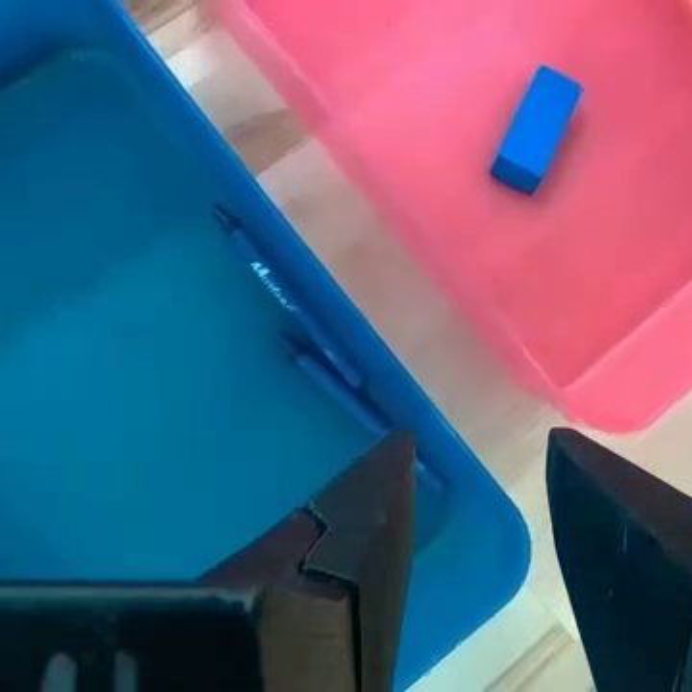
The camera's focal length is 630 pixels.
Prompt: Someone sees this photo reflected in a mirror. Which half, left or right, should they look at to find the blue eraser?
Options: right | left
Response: left

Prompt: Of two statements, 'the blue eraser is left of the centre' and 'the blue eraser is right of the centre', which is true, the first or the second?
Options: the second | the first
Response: the second

